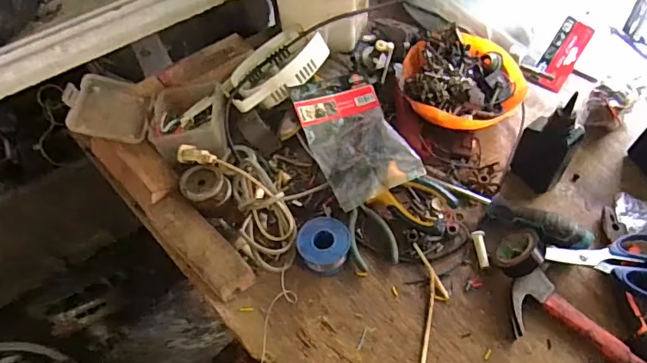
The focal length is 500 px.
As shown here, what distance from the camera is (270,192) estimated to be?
1.761ft

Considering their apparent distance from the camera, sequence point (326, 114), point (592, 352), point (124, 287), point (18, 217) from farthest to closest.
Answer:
1. point (124, 287)
2. point (18, 217)
3. point (326, 114)
4. point (592, 352)

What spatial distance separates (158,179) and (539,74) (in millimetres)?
487

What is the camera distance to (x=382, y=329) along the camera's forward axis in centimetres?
48.6

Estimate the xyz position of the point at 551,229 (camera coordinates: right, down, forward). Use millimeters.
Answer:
(244, 51, 500)

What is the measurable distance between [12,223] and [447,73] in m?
0.591

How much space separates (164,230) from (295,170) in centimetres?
15.8

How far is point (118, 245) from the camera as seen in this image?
87.9 cm

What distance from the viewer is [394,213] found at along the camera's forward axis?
1.818 feet

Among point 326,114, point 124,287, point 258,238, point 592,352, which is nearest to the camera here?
point 592,352

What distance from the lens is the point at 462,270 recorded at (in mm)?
515

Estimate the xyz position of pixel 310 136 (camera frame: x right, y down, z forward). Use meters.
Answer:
(-0.012, -0.051, 0.590)

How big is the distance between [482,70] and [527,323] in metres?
0.321

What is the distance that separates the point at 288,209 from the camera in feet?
1.752

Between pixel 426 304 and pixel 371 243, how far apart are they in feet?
0.297

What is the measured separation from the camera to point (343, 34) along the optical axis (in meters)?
0.686

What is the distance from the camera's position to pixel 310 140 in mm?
591

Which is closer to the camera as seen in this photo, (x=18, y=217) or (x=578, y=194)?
(x=578, y=194)

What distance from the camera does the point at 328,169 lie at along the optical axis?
0.561 meters

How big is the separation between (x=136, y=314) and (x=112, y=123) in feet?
1.417

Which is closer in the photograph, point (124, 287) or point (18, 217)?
point (18, 217)

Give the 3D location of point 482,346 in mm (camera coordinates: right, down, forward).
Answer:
(159, 165, 469)
